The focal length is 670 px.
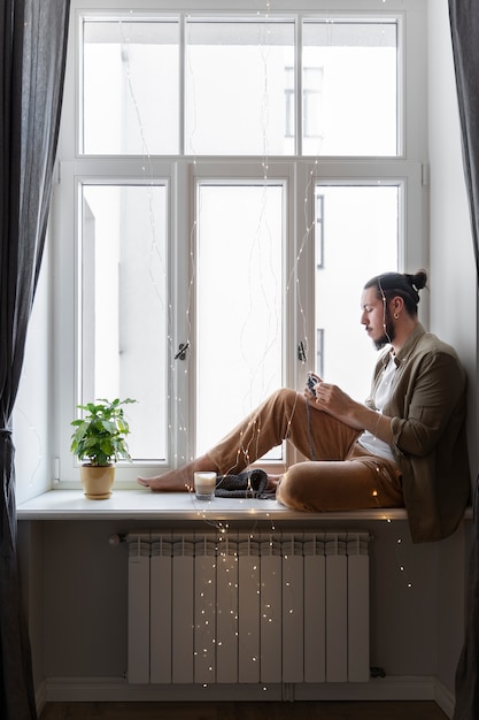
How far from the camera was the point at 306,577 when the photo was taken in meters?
2.13

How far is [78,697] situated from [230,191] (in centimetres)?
181

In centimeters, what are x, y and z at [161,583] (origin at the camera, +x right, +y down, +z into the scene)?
(-25, 71, 213)

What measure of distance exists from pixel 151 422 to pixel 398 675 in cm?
121

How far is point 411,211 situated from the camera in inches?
94.6

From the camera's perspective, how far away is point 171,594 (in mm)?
2129

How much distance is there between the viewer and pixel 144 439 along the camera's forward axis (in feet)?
7.99

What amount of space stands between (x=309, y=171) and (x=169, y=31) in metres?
0.72

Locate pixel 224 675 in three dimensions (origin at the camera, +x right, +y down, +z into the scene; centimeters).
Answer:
(-5, 100, 212)

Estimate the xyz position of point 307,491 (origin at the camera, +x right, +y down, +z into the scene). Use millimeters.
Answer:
(204, 395, 2018)

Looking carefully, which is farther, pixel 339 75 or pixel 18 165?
pixel 339 75

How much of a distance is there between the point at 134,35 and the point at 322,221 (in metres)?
0.95

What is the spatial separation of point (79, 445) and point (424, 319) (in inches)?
49.8

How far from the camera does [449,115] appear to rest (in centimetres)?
219

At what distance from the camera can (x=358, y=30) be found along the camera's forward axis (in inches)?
96.3

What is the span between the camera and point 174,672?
2119 mm

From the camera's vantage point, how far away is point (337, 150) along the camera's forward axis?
243cm

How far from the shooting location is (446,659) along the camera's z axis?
219 centimetres

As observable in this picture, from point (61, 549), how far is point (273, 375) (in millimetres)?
946

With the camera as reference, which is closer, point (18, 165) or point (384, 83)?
point (18, 165)
